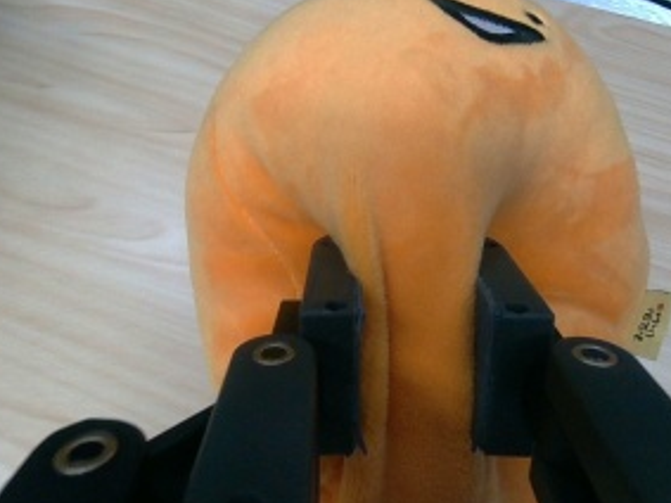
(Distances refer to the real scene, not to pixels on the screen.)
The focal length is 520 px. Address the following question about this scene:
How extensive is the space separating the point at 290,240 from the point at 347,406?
0.146ft

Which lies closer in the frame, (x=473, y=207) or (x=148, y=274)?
(x=473, y=207)

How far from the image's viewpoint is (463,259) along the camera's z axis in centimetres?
9.2

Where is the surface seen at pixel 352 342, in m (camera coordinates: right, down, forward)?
(0.003, 0.014, 0.079)

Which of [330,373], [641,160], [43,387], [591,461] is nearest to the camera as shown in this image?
[591,461]

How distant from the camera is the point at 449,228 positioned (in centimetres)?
9.2

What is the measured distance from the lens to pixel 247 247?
12.0 centimetres

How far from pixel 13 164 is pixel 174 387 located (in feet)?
0.53

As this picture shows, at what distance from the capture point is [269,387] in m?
0.07

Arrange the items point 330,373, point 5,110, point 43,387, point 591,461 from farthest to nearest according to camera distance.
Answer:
1. point 5,110
2. point 43,387
3. point 330,373
4. point 591,461

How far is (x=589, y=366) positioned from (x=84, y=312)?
232mm

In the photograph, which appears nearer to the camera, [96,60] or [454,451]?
[454,451]

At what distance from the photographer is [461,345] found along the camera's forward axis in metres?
0.09

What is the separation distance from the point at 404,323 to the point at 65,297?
210 mm

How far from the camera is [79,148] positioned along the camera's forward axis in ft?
0.95

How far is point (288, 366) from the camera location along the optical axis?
71 millimetres

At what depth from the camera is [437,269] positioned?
92 mm

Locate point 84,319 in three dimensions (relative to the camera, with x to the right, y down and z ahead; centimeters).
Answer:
(-11.6, 3.1, 24.3)

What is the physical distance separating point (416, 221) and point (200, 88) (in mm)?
250

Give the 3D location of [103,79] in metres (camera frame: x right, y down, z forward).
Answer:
(-0.139, -0.103, 0.312)

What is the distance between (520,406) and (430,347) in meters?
0.02

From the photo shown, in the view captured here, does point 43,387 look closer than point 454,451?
No

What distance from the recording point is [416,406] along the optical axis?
0.09m
